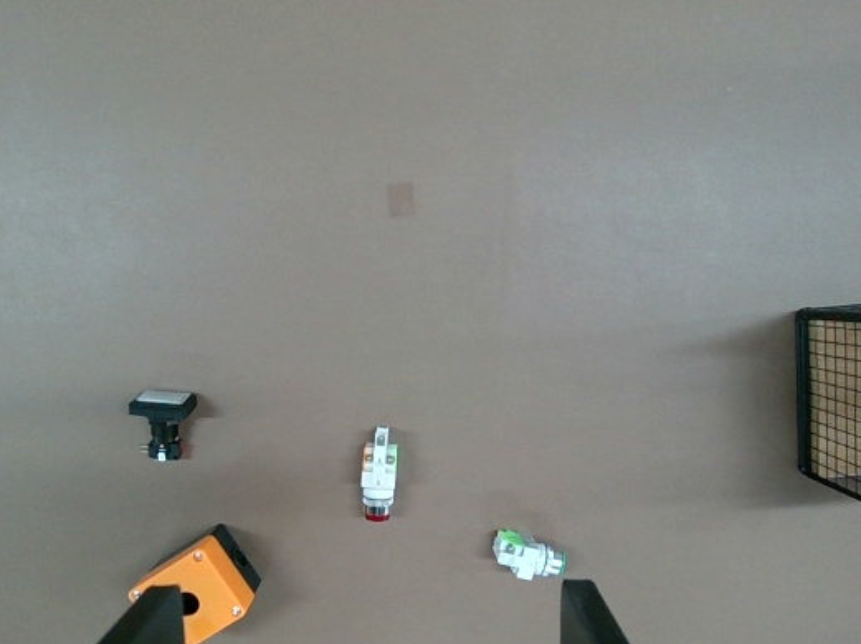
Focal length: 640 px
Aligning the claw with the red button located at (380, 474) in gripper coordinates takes 0.02 m left and 0.08 m down.
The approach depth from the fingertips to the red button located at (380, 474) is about 0.39 m.
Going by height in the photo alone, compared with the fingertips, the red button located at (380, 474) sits higher.
